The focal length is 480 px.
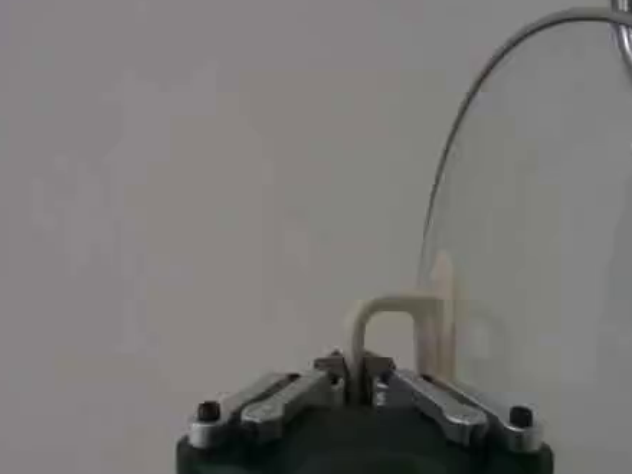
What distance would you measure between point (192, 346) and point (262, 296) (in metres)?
0.10

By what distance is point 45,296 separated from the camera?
1.750 feet

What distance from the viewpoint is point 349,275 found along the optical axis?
534 millimetres

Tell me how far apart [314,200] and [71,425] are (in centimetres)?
36.4

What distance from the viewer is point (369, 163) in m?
0.55

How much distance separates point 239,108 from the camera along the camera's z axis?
567mm

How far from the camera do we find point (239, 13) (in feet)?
1.91

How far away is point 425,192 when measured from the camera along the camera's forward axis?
54.2cm

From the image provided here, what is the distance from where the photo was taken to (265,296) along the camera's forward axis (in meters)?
0.54

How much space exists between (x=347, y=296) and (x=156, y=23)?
397mm

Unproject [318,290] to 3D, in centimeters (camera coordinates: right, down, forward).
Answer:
(0.4, 6.0, 53.4)

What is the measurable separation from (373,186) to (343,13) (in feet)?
0.73

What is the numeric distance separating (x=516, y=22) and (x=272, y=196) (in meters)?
0.36

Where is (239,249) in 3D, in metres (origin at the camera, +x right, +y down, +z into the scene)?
(-0.086, 0.015, 0.543)

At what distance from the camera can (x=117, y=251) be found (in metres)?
0.54

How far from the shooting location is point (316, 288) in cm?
53.4

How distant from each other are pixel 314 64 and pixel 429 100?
0.14 m

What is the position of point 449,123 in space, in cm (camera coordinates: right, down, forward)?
(15.7, -13.3, 55.1)
